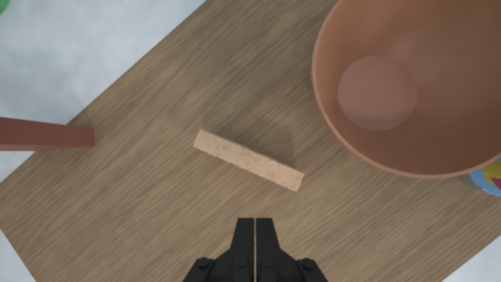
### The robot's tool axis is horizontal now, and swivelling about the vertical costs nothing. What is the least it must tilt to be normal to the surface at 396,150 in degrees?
36°

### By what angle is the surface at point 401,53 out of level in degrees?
44°

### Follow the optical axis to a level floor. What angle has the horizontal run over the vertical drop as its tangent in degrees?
5°

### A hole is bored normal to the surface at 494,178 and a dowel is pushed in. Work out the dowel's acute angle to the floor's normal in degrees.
90°

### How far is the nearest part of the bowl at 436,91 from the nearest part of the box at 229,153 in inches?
1.5 in

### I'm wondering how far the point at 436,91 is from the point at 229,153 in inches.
8.4 in

